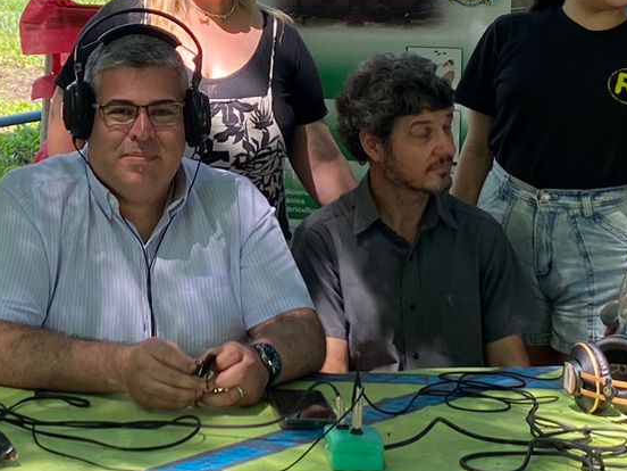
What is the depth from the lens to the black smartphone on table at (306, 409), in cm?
237.5
